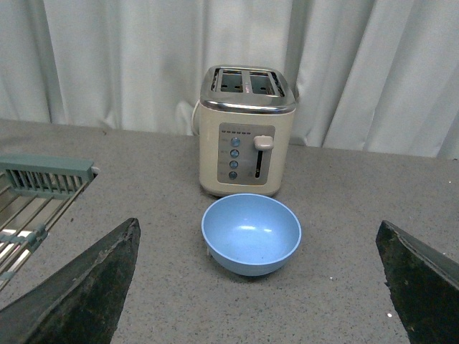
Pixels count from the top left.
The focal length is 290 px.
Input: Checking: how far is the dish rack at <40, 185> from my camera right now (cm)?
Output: 61.0 cm
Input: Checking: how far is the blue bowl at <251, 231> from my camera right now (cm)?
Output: 44.8 cm
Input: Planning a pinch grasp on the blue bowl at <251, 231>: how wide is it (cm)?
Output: 13.1 cm
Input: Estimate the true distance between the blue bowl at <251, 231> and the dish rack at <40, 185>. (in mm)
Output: 474 mm
